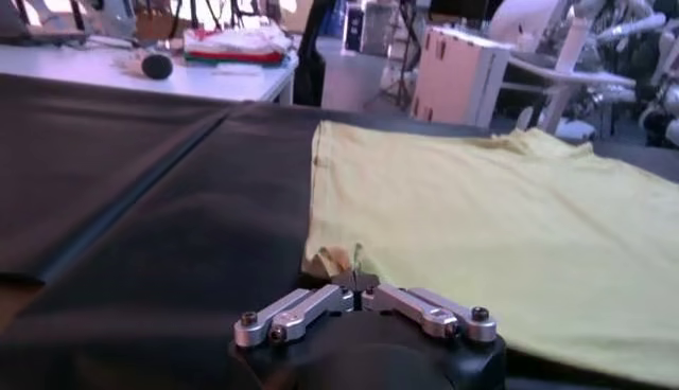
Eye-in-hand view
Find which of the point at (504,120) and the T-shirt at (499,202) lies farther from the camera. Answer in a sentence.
From the camera's viewpoint, the farther of the point at (504,120) and the T-shirt at (499,202) is the point at (504,120).
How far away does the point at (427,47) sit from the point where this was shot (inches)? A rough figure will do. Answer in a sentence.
From where the picture was taken, the point at (427,47) is about 68 in away.
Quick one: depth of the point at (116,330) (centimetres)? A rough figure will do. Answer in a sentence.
The camera sees the point at (116,330) at a depth of 24 cm.
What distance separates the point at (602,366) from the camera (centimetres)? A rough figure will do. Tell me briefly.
The point at (602,366) sits 25 cm from the camera.
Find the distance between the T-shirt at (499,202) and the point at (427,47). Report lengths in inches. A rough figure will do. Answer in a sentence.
The 3D distance between the T-shirt at (499,202) and the point at (427,47) comes to 59 in.
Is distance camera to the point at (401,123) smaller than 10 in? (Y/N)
N
